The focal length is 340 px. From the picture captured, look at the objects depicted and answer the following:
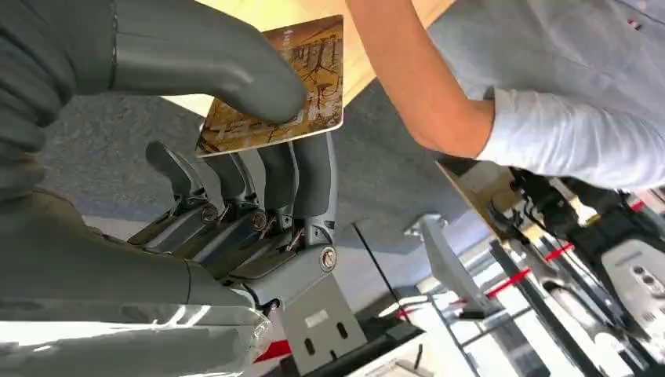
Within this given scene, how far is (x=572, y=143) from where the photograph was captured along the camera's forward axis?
0.379 metres

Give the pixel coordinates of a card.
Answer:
(323, 86)

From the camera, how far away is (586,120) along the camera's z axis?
376 millimetres

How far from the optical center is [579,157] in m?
0.386

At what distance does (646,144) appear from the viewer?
37.5cm

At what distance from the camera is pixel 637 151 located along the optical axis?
1.233ft

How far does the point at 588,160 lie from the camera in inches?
15.19
